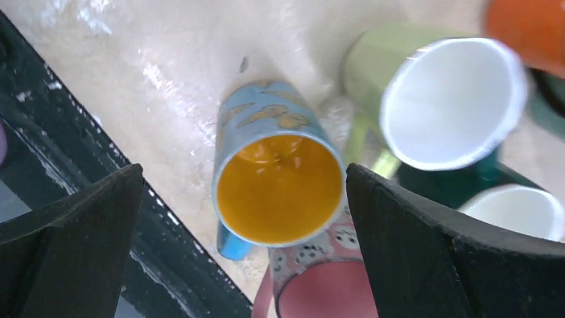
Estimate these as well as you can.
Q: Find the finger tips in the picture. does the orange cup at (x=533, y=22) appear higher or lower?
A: higher
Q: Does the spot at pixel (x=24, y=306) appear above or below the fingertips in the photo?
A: below
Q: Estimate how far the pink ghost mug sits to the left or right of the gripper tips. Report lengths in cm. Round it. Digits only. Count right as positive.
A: +5
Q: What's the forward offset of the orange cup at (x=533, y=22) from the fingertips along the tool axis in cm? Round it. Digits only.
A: 14
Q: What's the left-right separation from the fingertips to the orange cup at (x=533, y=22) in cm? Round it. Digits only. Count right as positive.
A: +20
